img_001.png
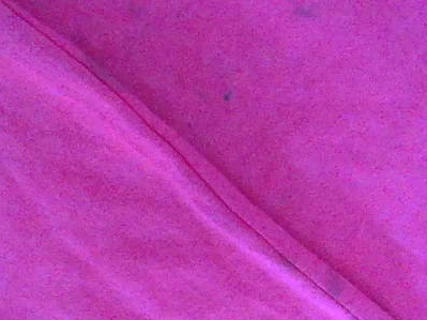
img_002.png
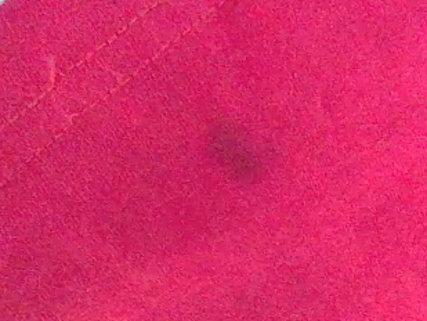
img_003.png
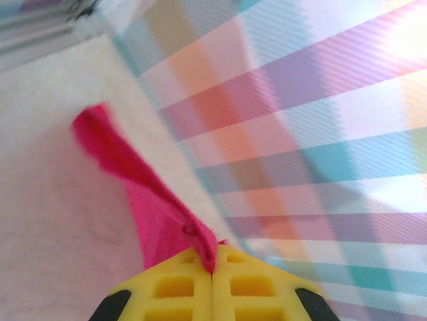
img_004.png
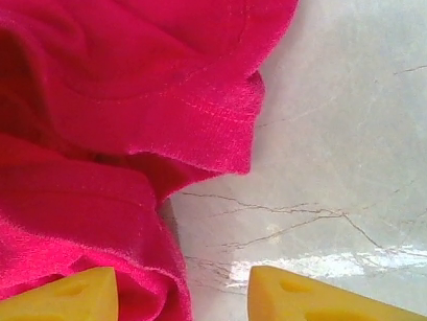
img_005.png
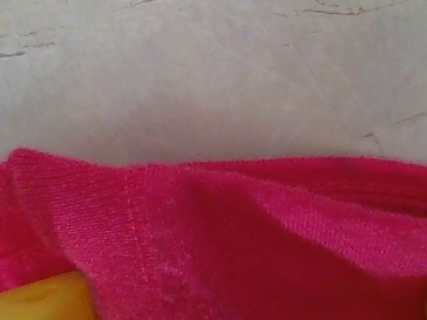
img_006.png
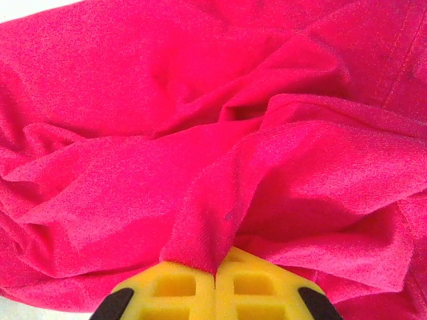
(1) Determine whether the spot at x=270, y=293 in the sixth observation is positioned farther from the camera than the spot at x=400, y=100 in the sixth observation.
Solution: No.
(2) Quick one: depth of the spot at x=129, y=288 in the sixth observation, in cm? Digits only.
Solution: 6.4
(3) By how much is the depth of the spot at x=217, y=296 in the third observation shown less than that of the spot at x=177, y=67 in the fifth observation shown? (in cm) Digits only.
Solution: 3.1
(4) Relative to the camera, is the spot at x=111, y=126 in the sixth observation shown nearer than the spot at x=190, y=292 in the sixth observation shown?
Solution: No.
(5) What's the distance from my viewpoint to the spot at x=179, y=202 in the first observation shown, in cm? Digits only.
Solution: 14.2
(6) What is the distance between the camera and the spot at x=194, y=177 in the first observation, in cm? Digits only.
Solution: 14.0
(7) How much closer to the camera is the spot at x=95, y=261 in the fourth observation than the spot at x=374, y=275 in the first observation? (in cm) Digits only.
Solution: 2.2
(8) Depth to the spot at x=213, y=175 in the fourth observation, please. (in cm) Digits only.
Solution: 14.1
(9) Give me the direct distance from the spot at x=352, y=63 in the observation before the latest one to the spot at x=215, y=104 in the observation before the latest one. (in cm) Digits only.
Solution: 2.8
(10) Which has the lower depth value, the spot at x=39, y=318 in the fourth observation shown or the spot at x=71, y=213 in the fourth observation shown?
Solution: spot at x=39, y=318 in the fourth observation shown
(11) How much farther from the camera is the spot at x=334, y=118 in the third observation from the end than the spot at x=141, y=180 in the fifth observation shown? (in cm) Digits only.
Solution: 4.4
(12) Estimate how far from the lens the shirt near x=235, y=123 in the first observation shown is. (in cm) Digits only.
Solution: 13.7
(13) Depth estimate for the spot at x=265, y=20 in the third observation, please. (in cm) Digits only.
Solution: 39.7
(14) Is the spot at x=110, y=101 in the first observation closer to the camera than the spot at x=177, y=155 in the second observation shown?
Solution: No.
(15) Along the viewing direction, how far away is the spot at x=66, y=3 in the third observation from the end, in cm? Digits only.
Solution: 13.5
